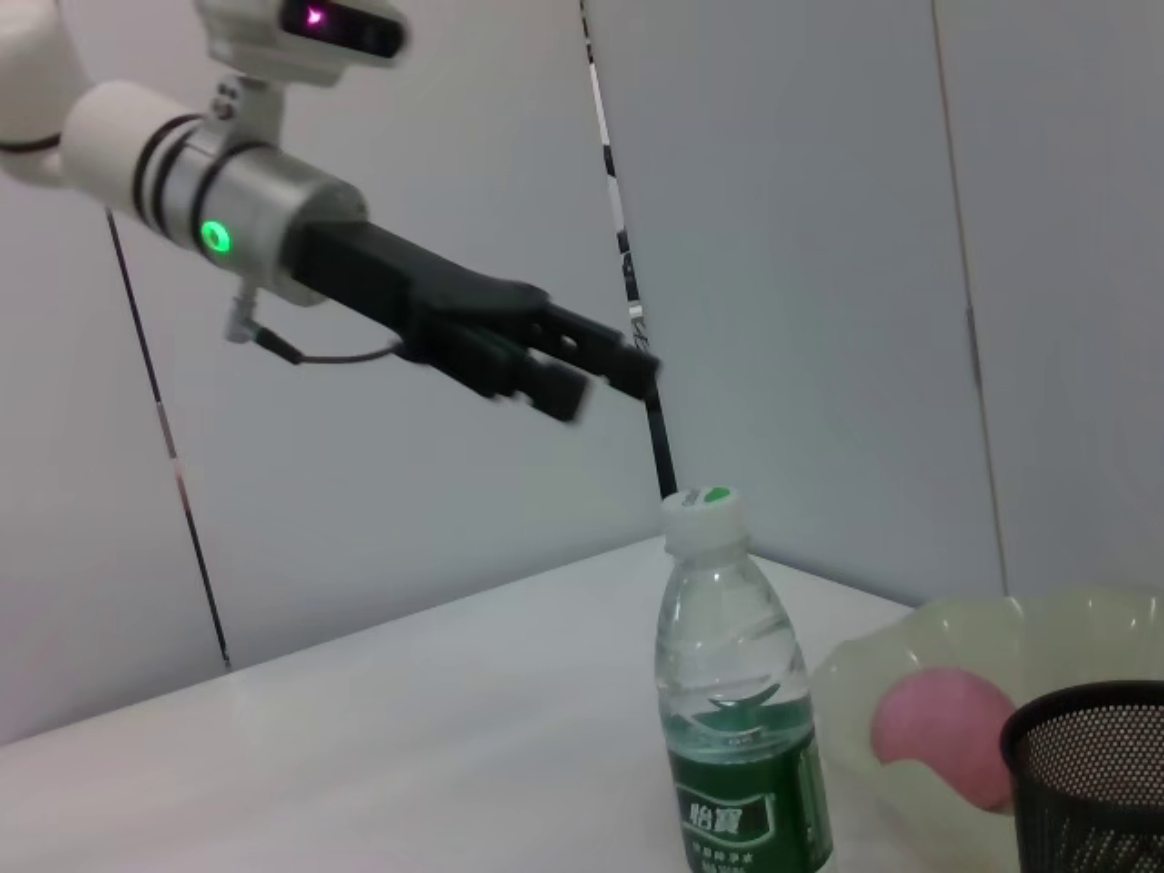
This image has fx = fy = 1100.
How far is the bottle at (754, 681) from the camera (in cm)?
41.8
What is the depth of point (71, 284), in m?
0.82
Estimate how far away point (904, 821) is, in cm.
50.3
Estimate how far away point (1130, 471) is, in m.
0.56
